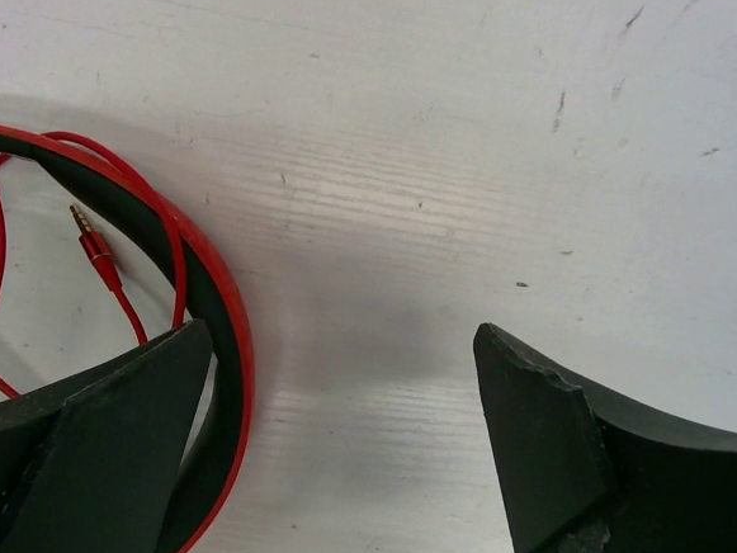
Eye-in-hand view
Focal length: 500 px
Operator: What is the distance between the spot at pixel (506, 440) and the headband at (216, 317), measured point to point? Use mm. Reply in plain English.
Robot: 106 mm
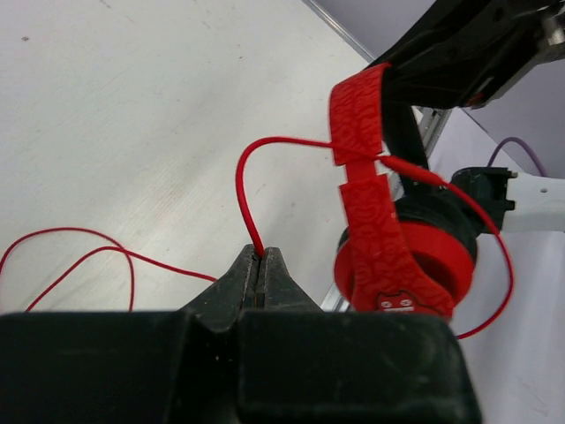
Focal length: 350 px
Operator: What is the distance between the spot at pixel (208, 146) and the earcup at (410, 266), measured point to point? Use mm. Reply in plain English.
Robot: 333 mm
